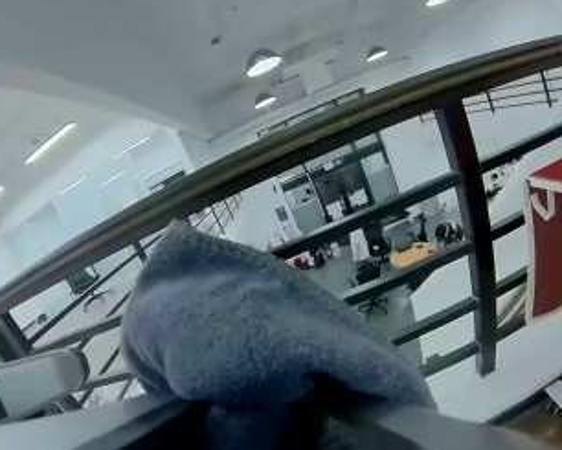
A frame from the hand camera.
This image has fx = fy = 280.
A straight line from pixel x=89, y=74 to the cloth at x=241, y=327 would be one hundred nine inches long.
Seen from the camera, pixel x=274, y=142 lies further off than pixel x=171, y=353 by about nineteen inches.
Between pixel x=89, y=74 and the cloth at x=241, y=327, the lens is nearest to the cloth at x=241, y=327.
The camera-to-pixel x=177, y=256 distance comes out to four inches.
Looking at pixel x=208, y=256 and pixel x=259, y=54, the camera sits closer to pixel x=208, y=256.
